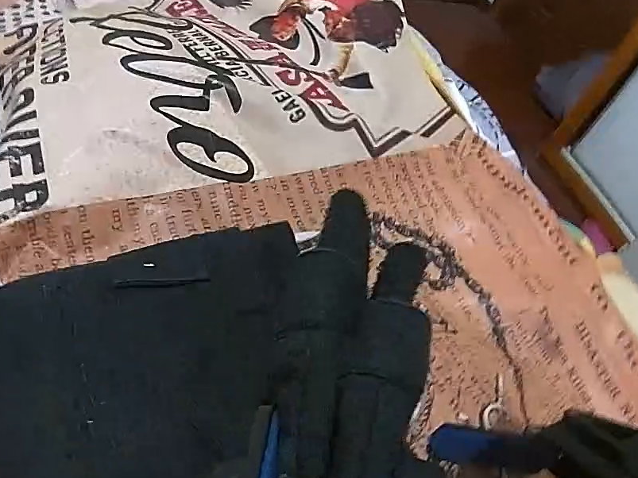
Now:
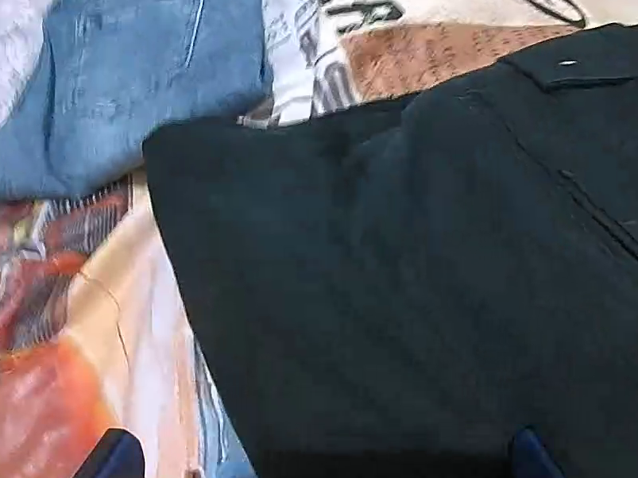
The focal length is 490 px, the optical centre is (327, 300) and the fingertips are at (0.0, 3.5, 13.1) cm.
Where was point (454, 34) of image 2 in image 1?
[93, 216]
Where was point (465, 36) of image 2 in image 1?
[104, 216]
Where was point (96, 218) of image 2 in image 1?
out of view
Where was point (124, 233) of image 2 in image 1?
out of view
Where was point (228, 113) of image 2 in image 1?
out of view
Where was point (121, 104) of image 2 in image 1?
out of view
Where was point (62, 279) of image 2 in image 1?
out of view
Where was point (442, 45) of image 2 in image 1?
[81, 229]
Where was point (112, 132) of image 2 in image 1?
out of view
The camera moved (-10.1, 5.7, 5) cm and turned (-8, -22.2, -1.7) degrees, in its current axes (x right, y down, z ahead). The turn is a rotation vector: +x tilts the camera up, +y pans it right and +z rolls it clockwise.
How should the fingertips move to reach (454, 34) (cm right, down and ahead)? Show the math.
Match in image 1: (93, 216)
Lens distortion: too large to triangulate
Depth ≈ 24.3 cm
Right of the camera ≈ 7.3 cm
Down from the camera ≈ -15.2 cm
Offset = (right, down, depth) - fingertips = (7.3, -15.2, 24.3) - (0.0, 3.5, 13.1) = (7.3, -18.7, 11.2) cm
Between the fingers? no
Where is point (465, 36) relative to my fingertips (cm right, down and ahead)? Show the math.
Match in image 1: (104, 216)
Lens distortion: too large to triangulate
Depth ≈ 24.5 cm
Right of the camera ≈ 7.9 cm
Down from the camera ≈ -15.2 cm
Offset = (right, down, depth) - fingertips = (7.9, -15.2, 24.5) - (0.0, 3.5, 13.1) = (7.9, -18.7, 11.4) cm
Between the fingers? no
